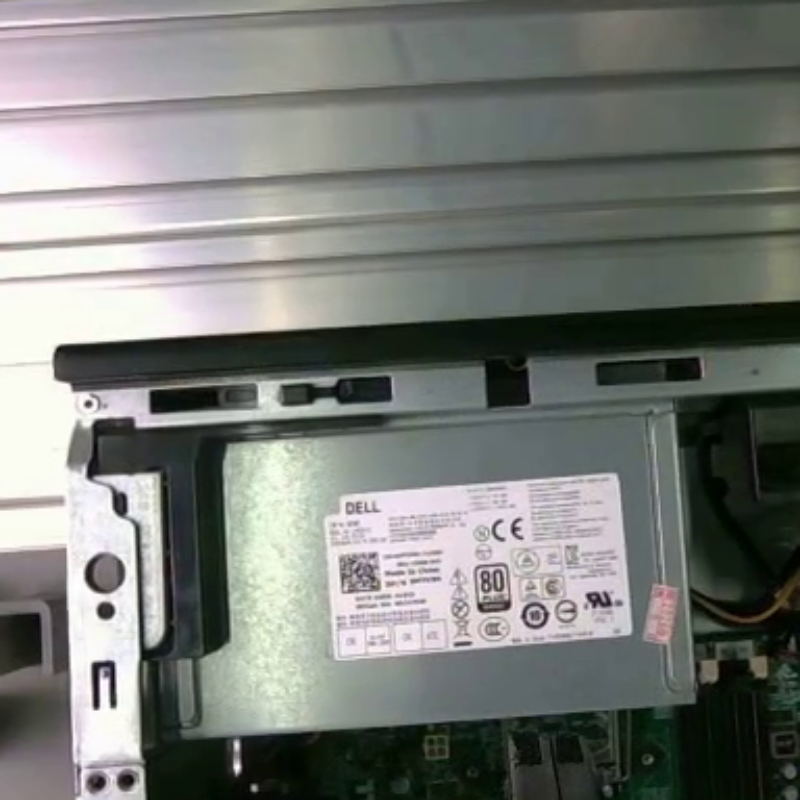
[request] Do you know how wide the white sticker @ (488, 563) is in metres? No need to be exact.
[reply] I'd put it at 0.04 m.
[request] Whats the length of the white sticker @ (488, 563)
Report lengths in metres. No need to be exact.
[reply] I'd guess 0.08 m.
